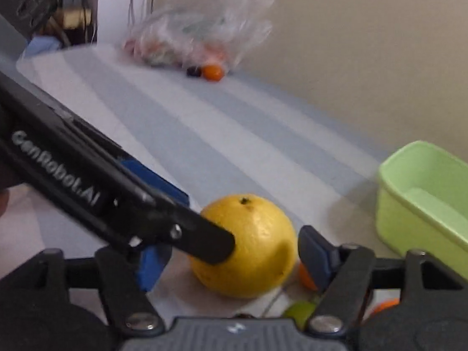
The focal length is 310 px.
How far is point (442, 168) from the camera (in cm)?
30.0
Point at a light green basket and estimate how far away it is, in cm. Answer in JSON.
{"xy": [436, 206], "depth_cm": 29.5}
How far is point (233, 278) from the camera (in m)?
0.153
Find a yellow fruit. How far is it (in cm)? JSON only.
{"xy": [264, 254], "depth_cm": 15.4}
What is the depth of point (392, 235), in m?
0.221
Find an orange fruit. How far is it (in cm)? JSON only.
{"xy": [213, 73], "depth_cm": 49.2}
